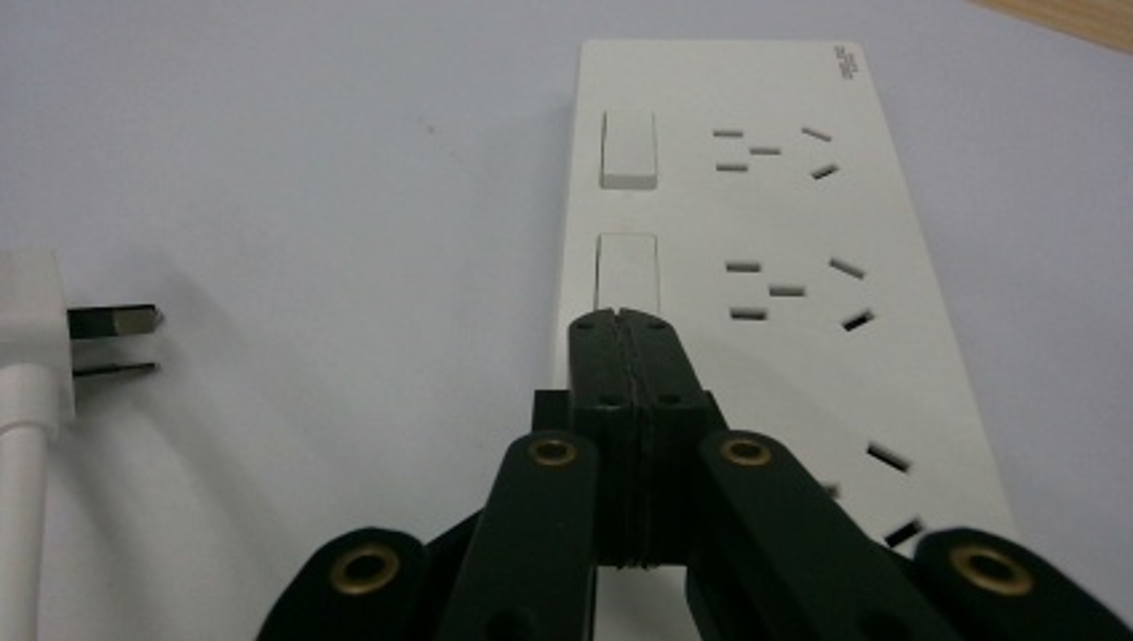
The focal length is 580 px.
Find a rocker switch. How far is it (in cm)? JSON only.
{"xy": [626, 273], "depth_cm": 13.2}
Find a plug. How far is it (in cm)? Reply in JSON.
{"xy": [33, 351], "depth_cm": 12.2}
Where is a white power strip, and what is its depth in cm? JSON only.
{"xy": [749, 241], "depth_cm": 13.5}
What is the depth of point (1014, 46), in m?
0.207
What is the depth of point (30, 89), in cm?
21.7
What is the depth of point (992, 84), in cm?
19.8
